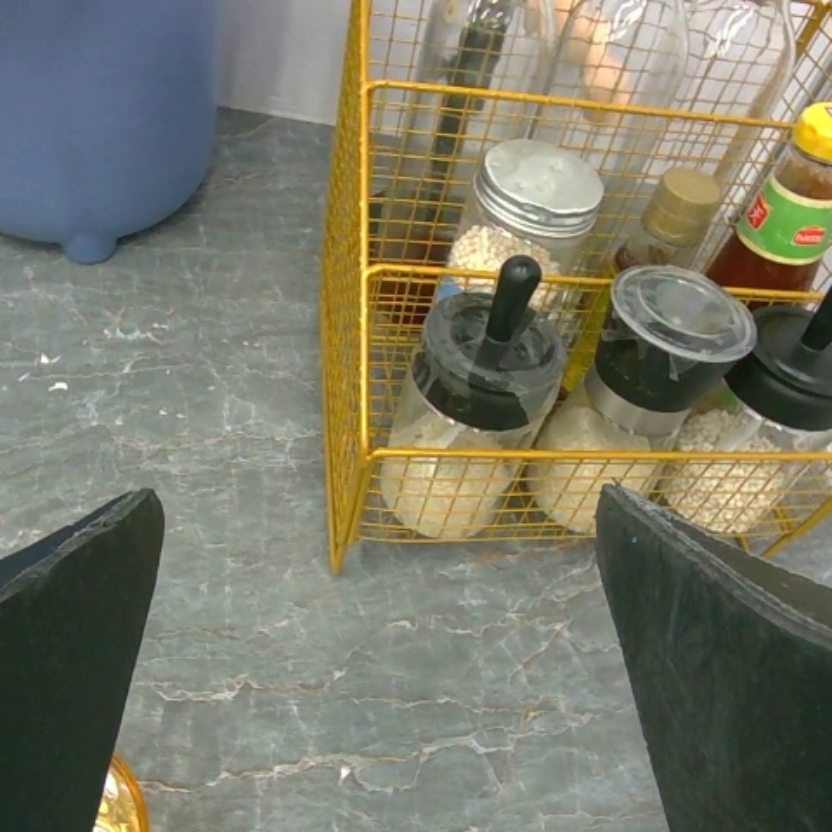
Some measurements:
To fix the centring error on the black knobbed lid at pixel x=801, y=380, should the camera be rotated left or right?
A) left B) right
B
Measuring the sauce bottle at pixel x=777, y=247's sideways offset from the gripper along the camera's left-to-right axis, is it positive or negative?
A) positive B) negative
A
